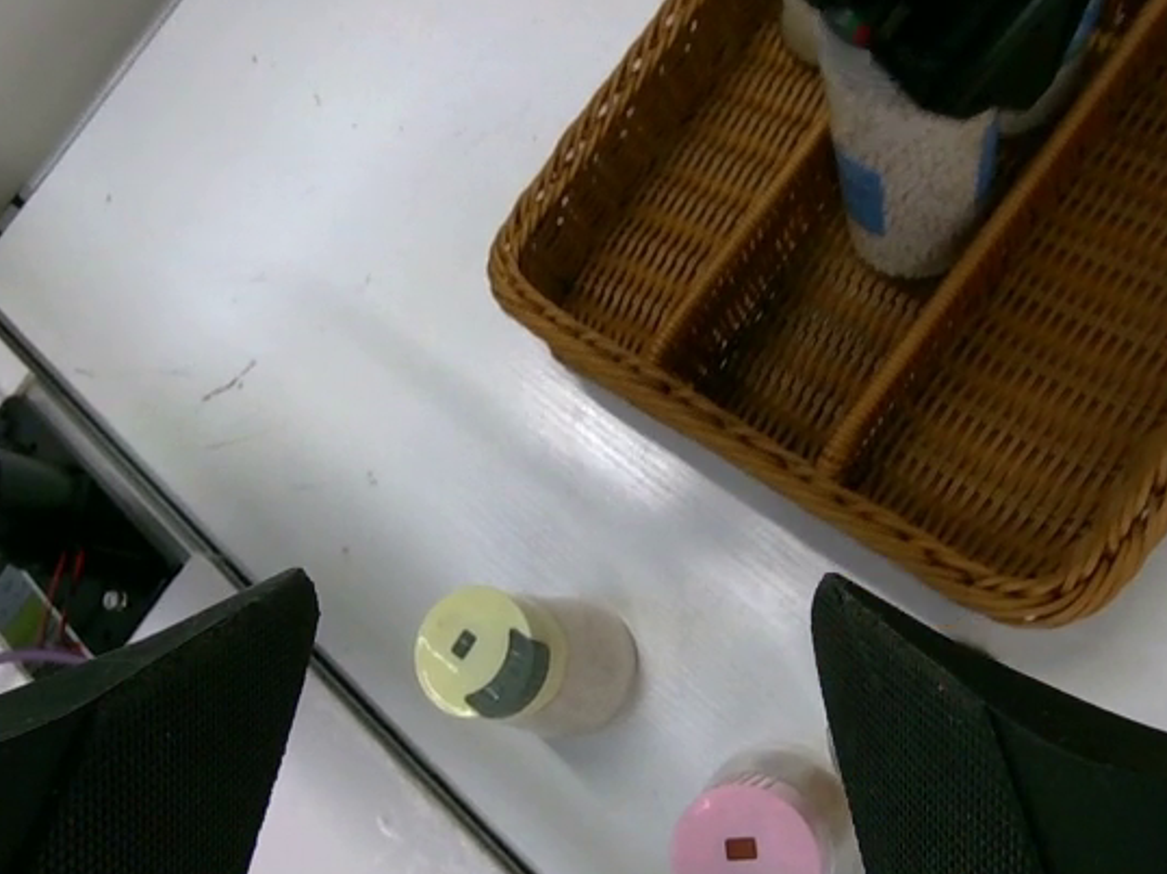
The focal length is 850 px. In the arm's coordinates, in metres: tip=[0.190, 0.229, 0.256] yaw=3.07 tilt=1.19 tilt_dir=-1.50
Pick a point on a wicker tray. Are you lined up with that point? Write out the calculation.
Wicker tray: pixel (1011, 421)
Spot straight below the gripper: (771, 676)
Gap right in the picture ~ 0.106 m
Gap up in the picture ~ 0.101 m
Picture right, in the arm's axes = (cos(yaw), sin(yaw)) = (cos(3.07), sin(3.07)) = (-0.997, 0.072)
Picture up, in the arm's axes = (-sin(yaw), cos(yaw)) = (-0.072, -0.997)
Move = gap right * picture right + gap up * picture up = 0.106 * (-0.997, 0.072) + 0.101 * (-0.072, -0.997) = (-0.113, -0.093) m
New position = tip + move = (0.190, 0.229) + (-0.113, -0.093) = (0.077, 0.136) m
Distance to move = sqrt((-0.113)**2 + (-0.093)**2) = 0.146 m
Lined up (within 0.02 m)? 0.146 >= 0.02, so no
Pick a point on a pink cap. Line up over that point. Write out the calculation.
Pink cap: pixel (745, 849)
Spot straight below the gripper: (771, 676)
Gap right in the picture ~ 0.005 m (measured parallel to the ground, though from here the point appears left of the landing spot)
Gap up in the picture ~ -0.058 m
Picture right, in the arm's axes = (cos(yaw), sin(yaw)) = (cos(3.07), sin(3.07)) = (-0.997, 0.072)
Picture up, in the arm's axes = (-sin(yaw), cos(yaw)) = (-0.072, -0.997)
Move = gap right * picture right + gap up * picture up = 0.005 * (-0.997, 0.072) + (-0.058) * (-0.072, -0.997) = (-0.001, 0.058) m
New position = tip + move = (0.190, 0.229) + (-0.001, 0.058) = (0.189, 0.287) m
Distance to move = sqrt((-0.001)**2 + 0.058**2) = 0.058 m
Already lined up (within 0.02 m)? 0.058 >= 0.02, so no
